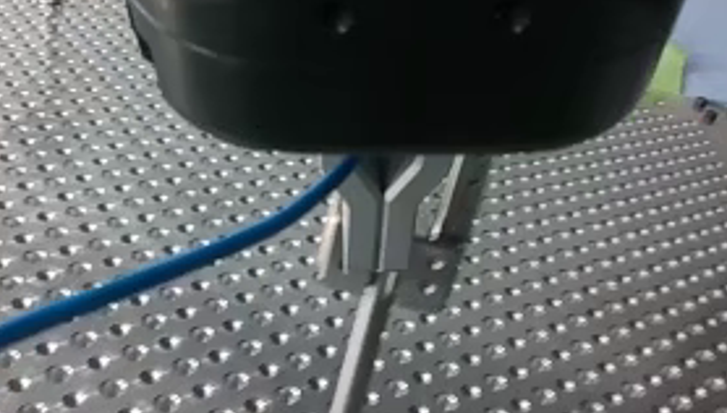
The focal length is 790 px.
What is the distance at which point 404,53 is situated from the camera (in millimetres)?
81

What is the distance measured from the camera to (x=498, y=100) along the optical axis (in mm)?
86

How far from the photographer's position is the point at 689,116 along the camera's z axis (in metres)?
0.686

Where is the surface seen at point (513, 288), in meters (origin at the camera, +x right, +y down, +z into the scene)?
(0.074, 0.040, 0.395)

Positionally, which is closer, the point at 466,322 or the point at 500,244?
the point at 466,322

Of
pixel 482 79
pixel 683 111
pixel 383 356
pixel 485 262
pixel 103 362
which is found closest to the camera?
pixel 482 79

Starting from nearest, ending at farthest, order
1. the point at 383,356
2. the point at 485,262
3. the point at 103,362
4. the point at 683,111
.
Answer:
the point at 103,362 → the point at 383,356 → the point at 485,262 → the point at 683,111

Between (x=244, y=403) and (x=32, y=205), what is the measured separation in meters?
0.154

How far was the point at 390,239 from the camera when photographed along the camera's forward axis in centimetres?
15.7

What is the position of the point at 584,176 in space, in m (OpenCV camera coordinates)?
(0.144, -0.020, 0.530)

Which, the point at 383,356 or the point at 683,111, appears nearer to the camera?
the point at 383,356

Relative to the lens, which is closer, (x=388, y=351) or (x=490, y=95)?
(x=490, y=95)

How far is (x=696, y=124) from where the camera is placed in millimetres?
672

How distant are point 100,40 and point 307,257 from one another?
27.3cm

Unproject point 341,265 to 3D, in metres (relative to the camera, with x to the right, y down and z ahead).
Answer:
(-0.005, 0.013, 0.178)

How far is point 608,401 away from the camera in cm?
34.1

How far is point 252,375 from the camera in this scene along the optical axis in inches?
11.82

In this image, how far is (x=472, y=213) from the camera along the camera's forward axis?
176 millimetres

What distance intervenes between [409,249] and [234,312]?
183mm

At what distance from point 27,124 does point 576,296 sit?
304 millimetres

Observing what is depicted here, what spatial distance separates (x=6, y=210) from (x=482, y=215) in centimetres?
25.0

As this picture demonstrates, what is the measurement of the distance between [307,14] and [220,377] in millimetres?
238

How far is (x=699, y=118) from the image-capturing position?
68.7 centimetres
